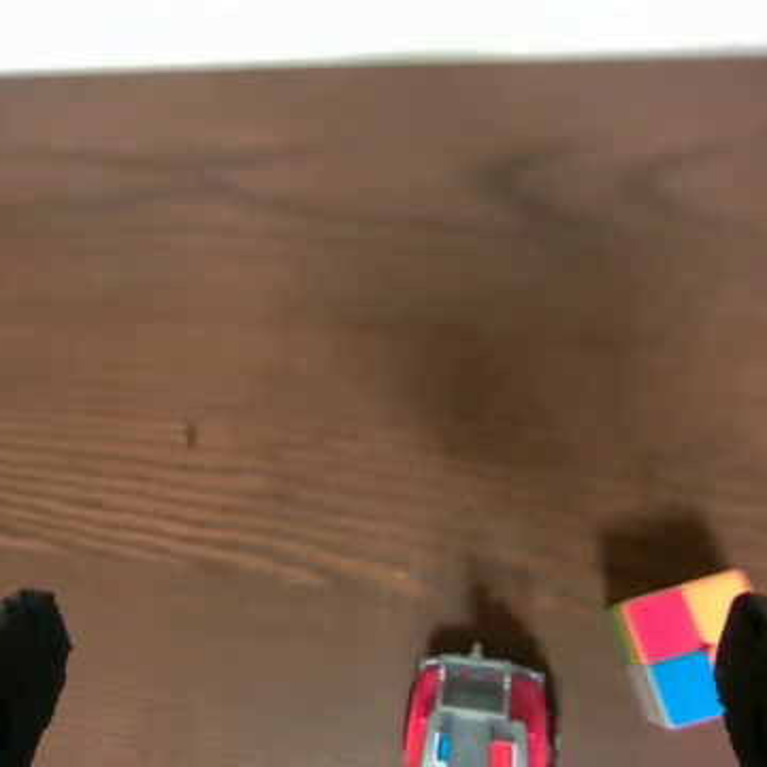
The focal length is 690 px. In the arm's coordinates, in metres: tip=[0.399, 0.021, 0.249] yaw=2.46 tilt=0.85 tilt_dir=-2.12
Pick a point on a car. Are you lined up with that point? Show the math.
Car: pixel (476, 725)
Spot straight below the gripper: (452, 655)
Gap right in the image ≈ 0.010 m
Gap up in the image ≈ -0.024 m
Image right, in the arm's axes = (cos(yaw), sin(yaw)) = (cos(2.46), sin(2.46)) = (-0.777, 0.630)
Image up, in the arm's axes = (-sin(yaw), cos(yaw)) = (-0.630, -0.777)
Move = gap right · image right + gap up · image up = 0.010 · (-0.777, 0.630) + (-0.024) · (-0.630, -0.777) = (0.007, 0.025) m
Goal = tip + move = (0.399, 0.021) + (0.007, 0.025) = (0.406, 0.046) m
Distance to move = √(0.007² + 0.025²) = 0.026 m
Lined up (within 0.02 m)? 0.026 ≥ 0.02, so no
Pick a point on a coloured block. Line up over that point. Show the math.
Coloured block: pixel (657, 616)
Spot straight below the gripper: (452, 655)
Gap right in the image ≈ 0.084 m
Gap up in the image ≈ 0.014 m
Image right, in the arm's axes = (cos(yaw), sin(yaw)) = (cos(2.46), sin(2.46)) = (-0.777, 0.630)
Image up, in the arm's axes = (-sin(yaw), cos(yaw)) = (-0.630, -0.777)
Move = gap right · image right + gap up · image up = 0.084 · (-0.777, 0.630) + 0.014 · (-0.630, -0.777) = (-0.074, 0.042) m
Goal = tip + move = (0.399, 0.021) + (-0.074, 0.042) = (0.325, 0.063) m
Distance to move = √((-0.074)² + 0.042²) = 0.085 m
Lined up already (within 0.02 m)? 0.085 ≥ 0.02, so no
